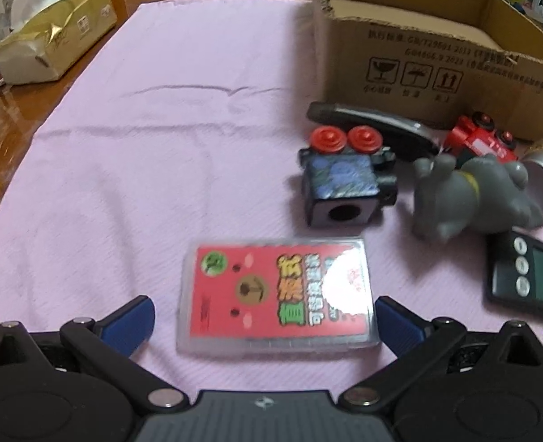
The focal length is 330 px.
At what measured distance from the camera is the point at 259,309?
0.140 m

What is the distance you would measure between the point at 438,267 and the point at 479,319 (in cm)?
3.8

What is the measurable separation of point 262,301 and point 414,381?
86 millimetres

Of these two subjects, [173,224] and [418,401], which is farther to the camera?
[173,224]

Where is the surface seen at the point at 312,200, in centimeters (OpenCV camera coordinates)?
(1.9, -1.0, 15.5)

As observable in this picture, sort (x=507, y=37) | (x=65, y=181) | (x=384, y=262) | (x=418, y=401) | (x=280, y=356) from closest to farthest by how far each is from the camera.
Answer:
(x=418, y=401) < (x=280, y=356) < (x=384, y=262) < (x=65, y=181) < (x=507, y=37)

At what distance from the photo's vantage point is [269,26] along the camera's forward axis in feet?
1.011

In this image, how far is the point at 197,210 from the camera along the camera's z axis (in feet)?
0.590

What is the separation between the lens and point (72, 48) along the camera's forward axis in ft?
0.881

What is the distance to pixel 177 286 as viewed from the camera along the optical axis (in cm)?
15.5

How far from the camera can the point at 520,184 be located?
0.136 m

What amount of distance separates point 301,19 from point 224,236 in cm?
28.1

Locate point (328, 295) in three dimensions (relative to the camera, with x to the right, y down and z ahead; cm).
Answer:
(2.5, 3.3, 14.3)

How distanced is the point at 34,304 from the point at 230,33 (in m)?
0.296

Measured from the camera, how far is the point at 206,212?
0.179 meters

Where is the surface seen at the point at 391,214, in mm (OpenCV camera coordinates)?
(68, -4, 181)

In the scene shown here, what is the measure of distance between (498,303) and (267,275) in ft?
0.412

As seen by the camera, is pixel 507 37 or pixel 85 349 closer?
pixel 85 349

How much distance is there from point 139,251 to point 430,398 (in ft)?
0.492

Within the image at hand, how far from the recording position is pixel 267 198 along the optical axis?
0.185 metres

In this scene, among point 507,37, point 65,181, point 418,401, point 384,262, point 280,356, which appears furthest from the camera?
point 507,37

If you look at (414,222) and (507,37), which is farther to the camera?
(507,37)

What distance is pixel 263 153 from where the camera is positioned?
0.204 metres
